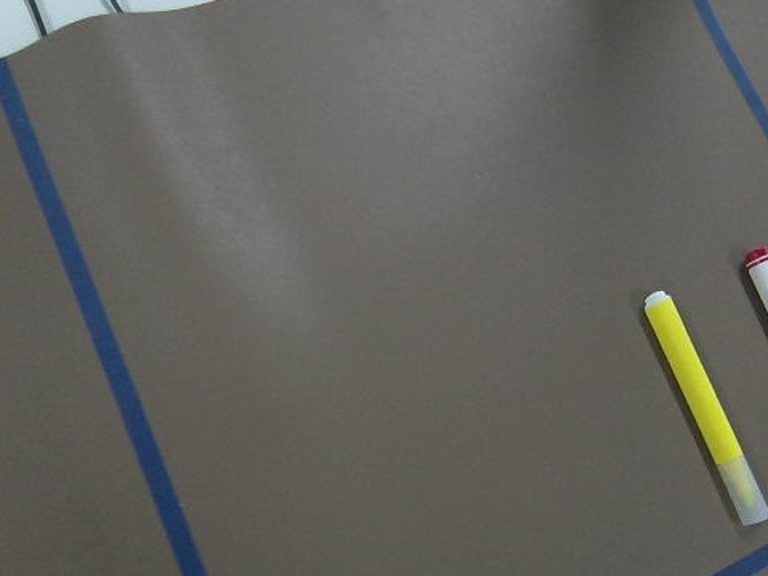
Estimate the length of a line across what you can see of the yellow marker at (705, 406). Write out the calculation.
Real size ~ 13.4 cm
Opposite edges: (653, 293), (758, 521)
Size in the image = sqrt((758 - 653)**2 + (521 - 293)**2) = 251 px
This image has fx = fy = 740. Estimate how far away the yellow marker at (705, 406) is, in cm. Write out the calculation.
Depth = focal length * real size / size in the image = 740 * 13.4 / 251 = 39.5 cm
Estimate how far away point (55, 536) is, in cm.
33.6
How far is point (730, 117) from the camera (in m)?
0.461
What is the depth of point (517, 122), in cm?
43.2
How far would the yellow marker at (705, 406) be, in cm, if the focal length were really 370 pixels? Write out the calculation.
Depth = focal length * real size / size in the image = 370 * 13.4 / 251 = 19.8 cm
